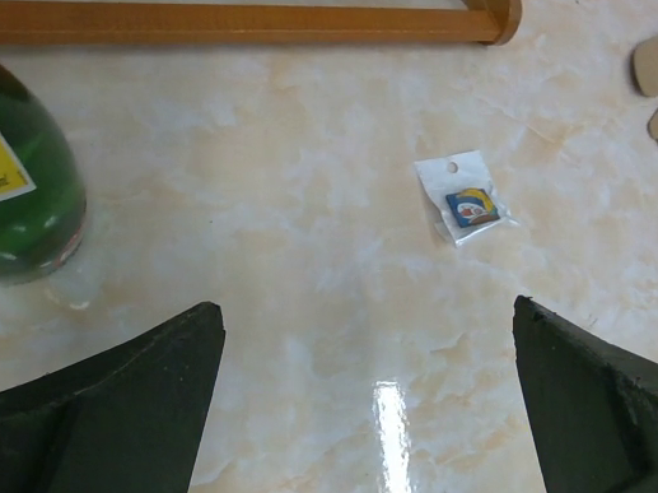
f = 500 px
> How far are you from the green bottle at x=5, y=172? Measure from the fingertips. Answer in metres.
0.113
